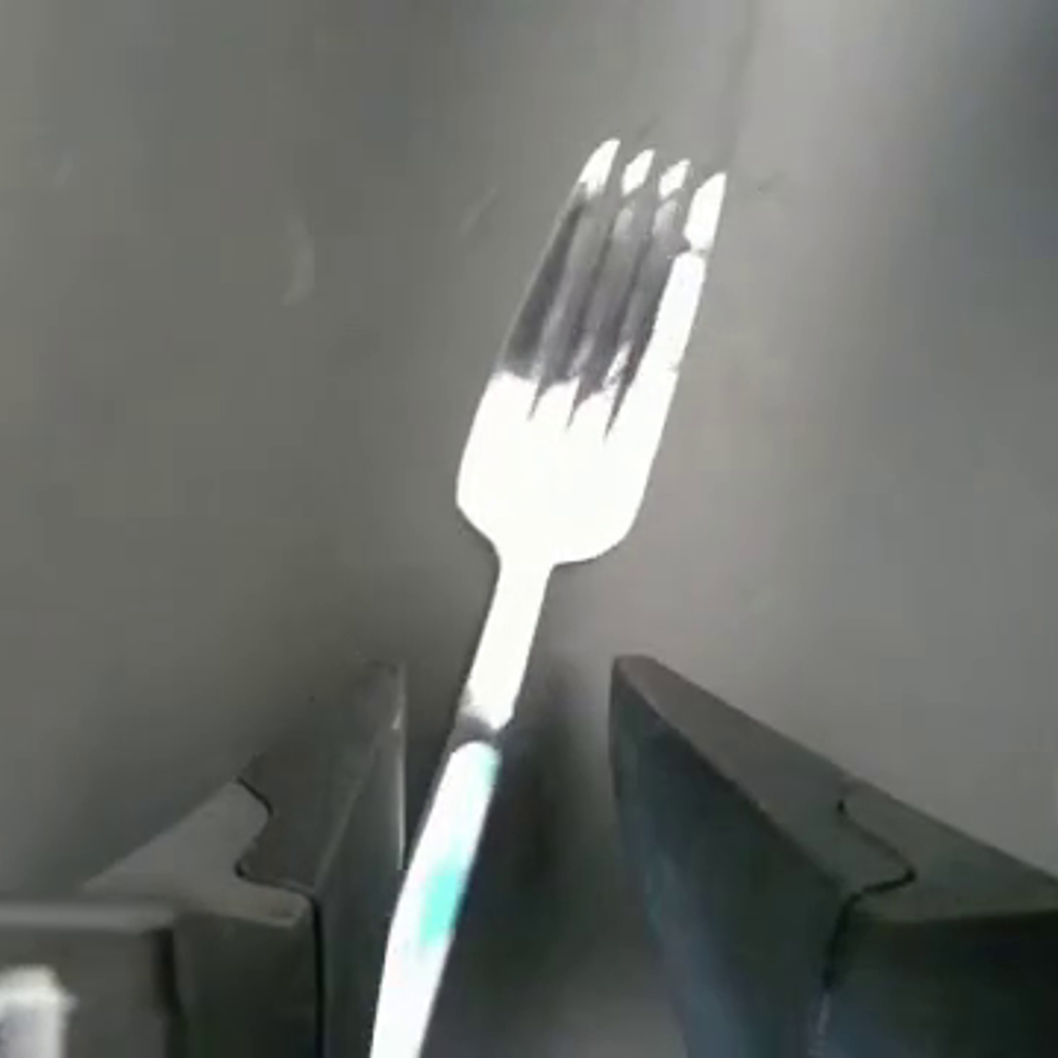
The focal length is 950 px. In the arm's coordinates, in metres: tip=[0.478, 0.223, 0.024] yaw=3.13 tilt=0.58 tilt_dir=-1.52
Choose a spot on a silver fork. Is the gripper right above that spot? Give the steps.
Silver fork: pixel (571, 442)
Where the gripper would land: (494, 699)
Error right in the picture ~ 0.012 m
Error up in the picture ~ 0.037 m
Picture right, in the arm's axes = (cos(yaw), sin(yaw)) = (cos(3.13), sin(3.13)) = (-1.000, 0.012)
Picture up, in the arm's axes = (-sin(yaw), cos(yaw)) = (-0.012, -1.000)
Move = error right * picture right + error up * picture up = 0.012 * (-1.000, 0.012) + 0.037 * (-0.012, -1.000) = (-0.012, -0.037) m
New position = tip + move = (0.478, 0.223) + (-0.012, -0.037) = (0.466, 0.186) m
Distance to move = sqrt((-0.012)**2 + (-0.037)**2) = 0.039 m
Lined up (within 0.02 m)? 0.039 >= 0.02, so no
